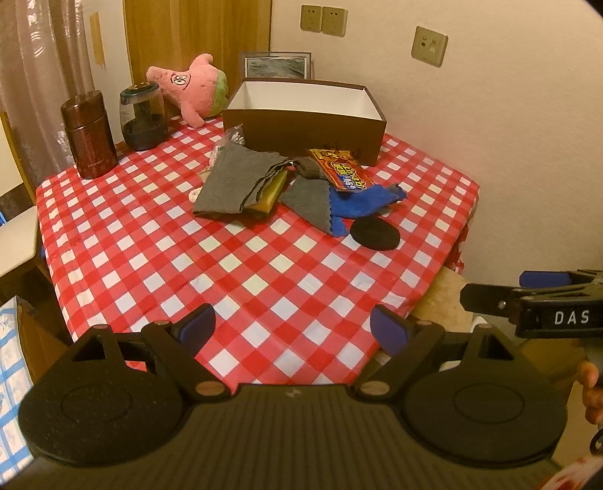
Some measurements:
<question>Which of the surface at x=206, y=431 or the surface at x=319, y=314 is the shorter distance from the camera?</question>
<answer>surface at x=206, y=431</answer>
<question>What is the distance between the camera and the surface at x=302, y=278? (in cm) Digits only.</question>
<answer>39.9</answer>
<question>In this photo, does the surface at x=421, y=247 lie less than 80 cm from the point the shot was taken from? Yes or no?</question>
<answer>yes</answer>
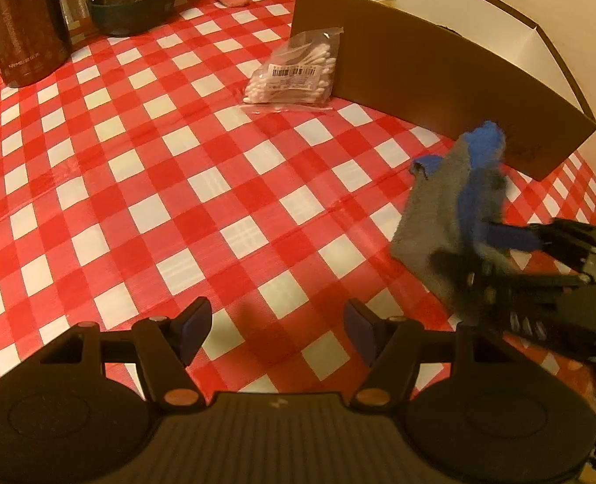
<question>Which of the surface at x=145, y=120 or the surface at x=127, y=215 is the shorter distance from the camera?</question>
<answer>surface at x=127, y=215</answer>
<question>What is the distance between the camera and the surface at x=170, y=268? (in cm) Digits only.</question>
<answer>22.1</answer>
<question>In this photo, does the surface at x=150, y=109 lie less than 14 cm from the point the shot was taken from? Yes or no?</question>
<answer>no</answer>
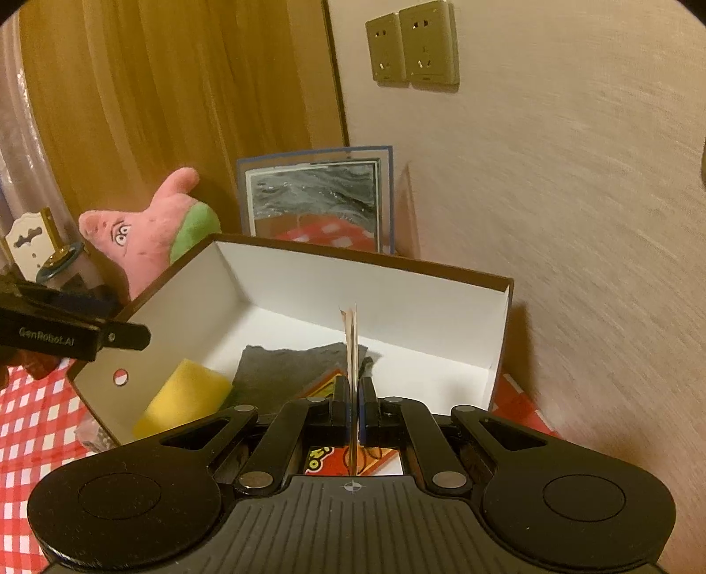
<question>Which of the surface at x=484, y=269 or the surface at x=140, y=266 is the shorter distance from the camera?</question>
<answer>surface at x=484, y=269</answer>
<question>What is the distance between the camera and the surface at x=304, y=159? (in cm) Digits only.</question>
<answer>38.0</answer>
<question>In this photo, does the surface at x=291, y=429 lie less than 4 cm from the point the shot was taken from? Yes or no?</question>
<answer>no</answer>
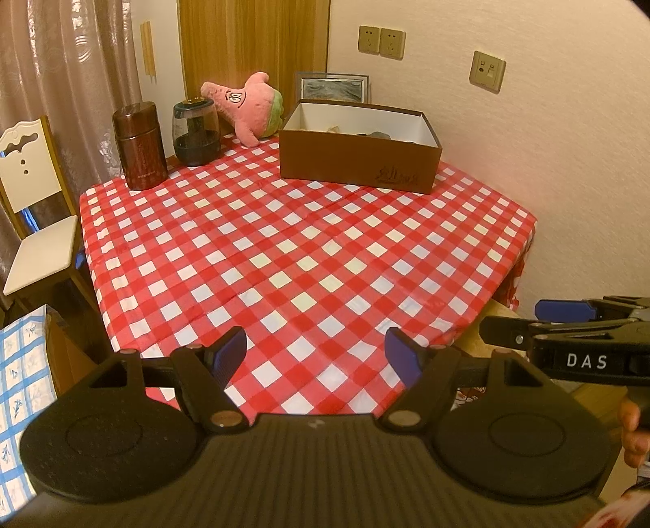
<question>Which of the surface at x=312, y=166 or the surface at x=184, y=303 is the shorter distance from the camera?</question>
<answer>surface at x=184, y=303</answer>
<question>What is the distance between the camera and the surface at x=306, y=178? (in cm) Digits only.</question>
<answer>64.7</answer>
<question>In this photo, does the surface at x=539, y=272 lie less than 50 cm from the point the shot was taken from? Yes or no?</question>
<answer>no</answer>
